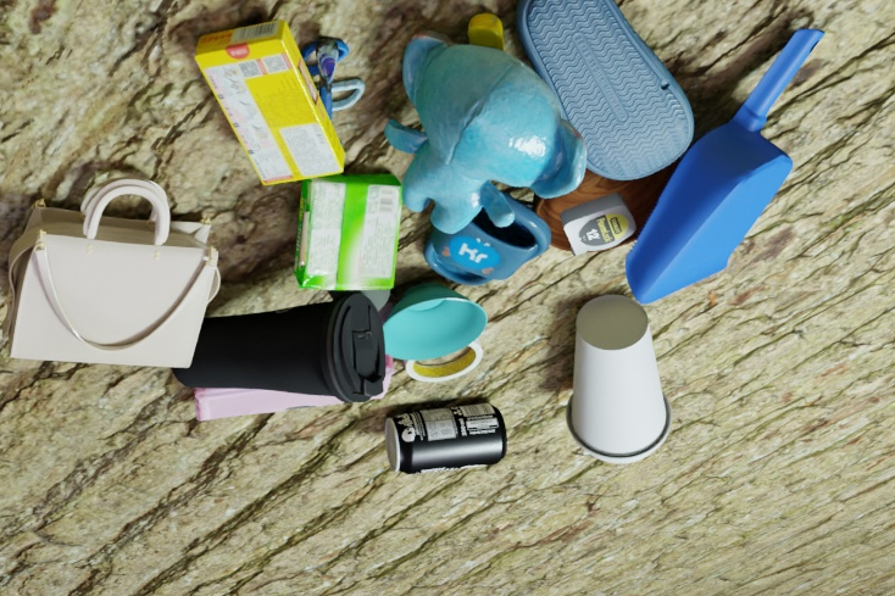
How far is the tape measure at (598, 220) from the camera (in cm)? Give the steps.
Opposite edges: (566, 236), (631, 213)
Actual span parallel to the image plane ≈ 6.5 cm
Span in pixels = sqrt((631 - 566)^2 + (236 - 213)^2) = 69 px
Focal length ≈ 1120 px
Distance = focal length * actual span / span in pixels = 1120 * 6.5 / 69 = 105.5 cm
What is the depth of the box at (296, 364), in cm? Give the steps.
Opposite edges: (176, 376), (383, 339)
Actual span parallel to the image plane ≈ 24.1 cm
Span in pixels = sqrt((383 - 176)^2 + (376 - 339)^2) = 210 px
Distance = focal length * actual span / span in pixels = 1120 * 24.1 / 210 = 128.5 cm
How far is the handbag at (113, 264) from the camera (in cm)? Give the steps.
Opposite edges: (7, 272), (220, 272)
Actual span parallel to the image plane ≈ 19.8 cm
Span in pixels = 220 - 7 = 213 px
Distance = focal length * actual span / span in pixels = 1120 * 19.8 / 213 = 104.1 cm
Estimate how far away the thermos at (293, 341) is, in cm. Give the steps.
Opposite edges: (173, 370), (382, 390)
Actual span parallel to the image plane ≈ 21.2 cm
Span in pixels = sqrt((382 - 173)^2 + (390 - 370)^2) = 210 px
Distance = focal length * actual span / span in pixels = 1120 * 21.2 / 210 = 113.1 cm
